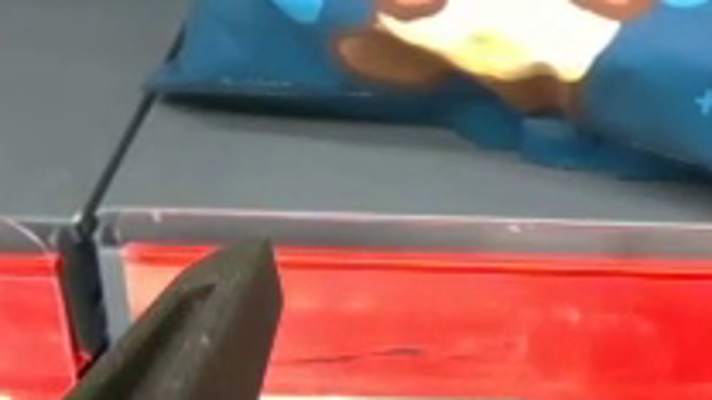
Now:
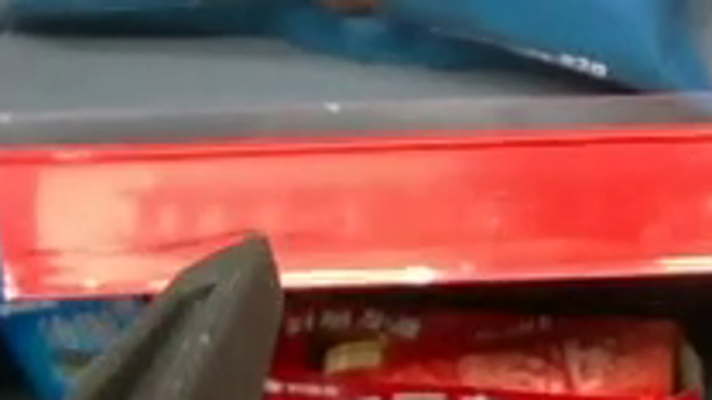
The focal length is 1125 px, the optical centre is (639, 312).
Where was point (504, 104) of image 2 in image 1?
[703, 232]
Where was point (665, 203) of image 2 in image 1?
out of view
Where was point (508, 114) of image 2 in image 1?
[706, 243]
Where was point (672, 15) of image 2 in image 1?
out of view
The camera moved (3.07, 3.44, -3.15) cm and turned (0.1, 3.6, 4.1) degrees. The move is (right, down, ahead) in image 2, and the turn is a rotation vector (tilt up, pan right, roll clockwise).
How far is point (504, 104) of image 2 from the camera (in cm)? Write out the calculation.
In image 1: (703, 232)
Lens distortion: small
With the camera's turn undone = (703, 232) rotated by (-0.1, -3.6, -4.1) degrees = (627, 232)
Shift in y = 232 − 104 = 128 px
Pixels from centre = 232 − 312 = -80 px
Depth = (focal length × move down − pixels from centre × move ahead) / shift = (1125 × 3.44 − (-80) × (-3.15)) / 128 = (3870 − 252) / 128 = 3618 / 128 = 28.3 cm
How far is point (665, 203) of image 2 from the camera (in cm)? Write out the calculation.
In image 1: out of view, so can't triangulate
Depth ≈ 28.9 cm
